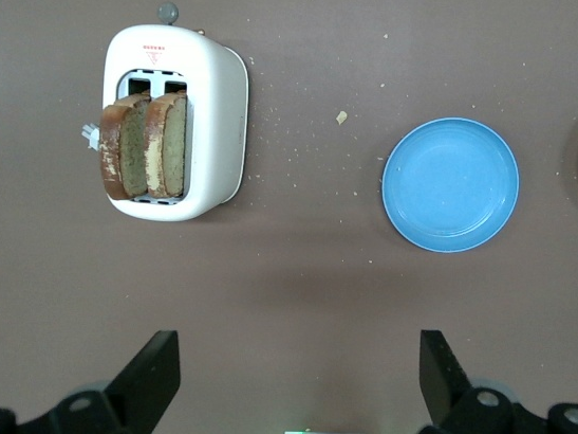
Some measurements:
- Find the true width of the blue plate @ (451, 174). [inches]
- approximately 7.8 inches
